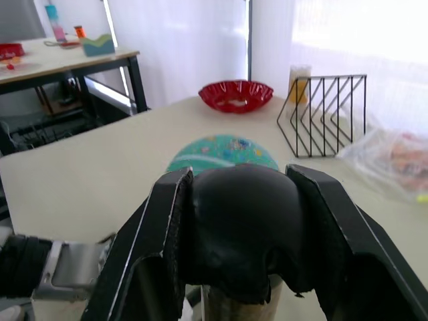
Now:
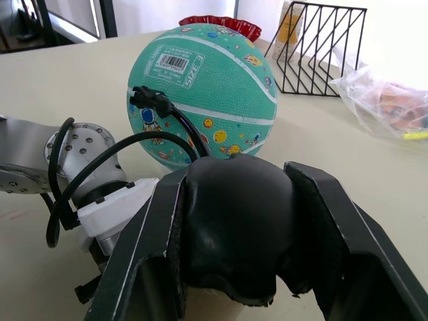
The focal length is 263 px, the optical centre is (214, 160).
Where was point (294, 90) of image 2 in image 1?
[307, 152]
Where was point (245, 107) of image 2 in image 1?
hidden
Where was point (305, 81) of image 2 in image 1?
[317, 139]
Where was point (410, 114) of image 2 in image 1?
[423, 171]
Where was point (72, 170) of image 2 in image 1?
hidden
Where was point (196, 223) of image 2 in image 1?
on the gripper
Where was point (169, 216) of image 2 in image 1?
on the gripper
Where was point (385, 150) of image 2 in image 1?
[400, 214]
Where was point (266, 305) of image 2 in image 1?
on the gripper
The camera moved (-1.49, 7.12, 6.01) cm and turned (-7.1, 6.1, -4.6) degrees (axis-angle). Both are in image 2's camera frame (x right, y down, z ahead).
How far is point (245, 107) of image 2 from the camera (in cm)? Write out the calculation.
Match in image 1: hidden, so can't triangulate
Depth ≈ 24.0 cm
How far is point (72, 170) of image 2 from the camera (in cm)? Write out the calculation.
Match in image 1: hidden, so can't triangulate
Depth ≈ 20.6 cm
